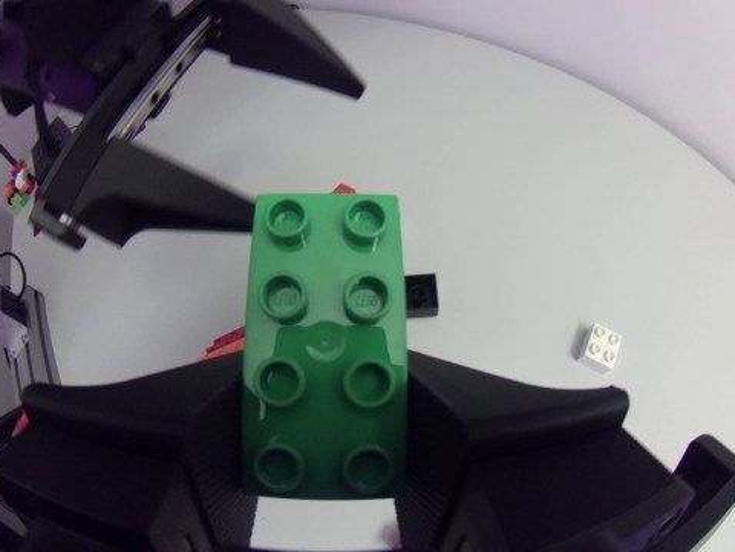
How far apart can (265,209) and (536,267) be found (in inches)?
11.43

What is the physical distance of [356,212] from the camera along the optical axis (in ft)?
0.253

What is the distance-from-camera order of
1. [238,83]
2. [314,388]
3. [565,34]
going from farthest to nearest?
[238,83] → [565,34] → [314,388]

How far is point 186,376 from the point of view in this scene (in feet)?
0.202

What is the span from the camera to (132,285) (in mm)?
364

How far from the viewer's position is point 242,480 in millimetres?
67

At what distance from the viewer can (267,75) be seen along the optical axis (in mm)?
552

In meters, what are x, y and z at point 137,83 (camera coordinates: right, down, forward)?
(-0.093, -0.079, 0.104)

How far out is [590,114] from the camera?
1.270 feet

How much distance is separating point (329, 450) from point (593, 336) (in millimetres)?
261

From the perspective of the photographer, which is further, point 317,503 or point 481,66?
point 481,66

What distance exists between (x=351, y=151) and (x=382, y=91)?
0.138 m

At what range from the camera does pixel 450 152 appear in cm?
38.2

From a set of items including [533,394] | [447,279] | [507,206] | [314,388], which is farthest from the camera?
[507,206]

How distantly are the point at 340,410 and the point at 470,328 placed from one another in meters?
0.232

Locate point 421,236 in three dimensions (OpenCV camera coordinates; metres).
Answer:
(0.053, -0.037, 0.334)

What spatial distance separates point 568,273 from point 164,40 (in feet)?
1.144

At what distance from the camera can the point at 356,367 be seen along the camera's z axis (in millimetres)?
72

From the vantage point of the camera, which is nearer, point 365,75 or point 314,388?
point 314,388

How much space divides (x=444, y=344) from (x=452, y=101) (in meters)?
0.332

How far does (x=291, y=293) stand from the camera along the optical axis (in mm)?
73

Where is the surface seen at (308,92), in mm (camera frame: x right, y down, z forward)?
(-88, -290, 493)

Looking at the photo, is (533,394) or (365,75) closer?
(533,394)
